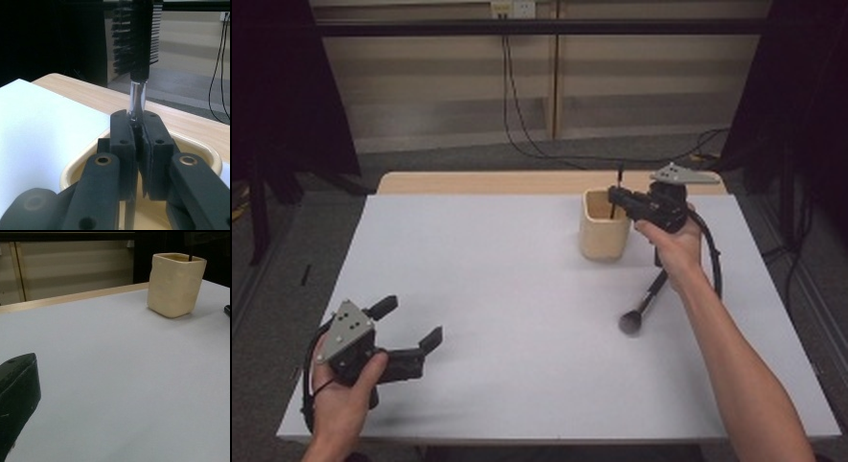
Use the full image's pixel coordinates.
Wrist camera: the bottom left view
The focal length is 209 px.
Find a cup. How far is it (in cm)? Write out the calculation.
Location: (175, 284)
Edge pixels: (150, 280), (198, 290)
Size in pixels = √((198 − 150)² + (290 − 280)²) = 49 px
Physical size ≈ 9.6 cm
Depth = focal length × physical size ÷ size in pixels = 209 × 9.6 ÷ 49 = 40.9 cm
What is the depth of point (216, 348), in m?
0.33
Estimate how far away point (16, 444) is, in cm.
18.0
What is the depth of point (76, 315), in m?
0.40
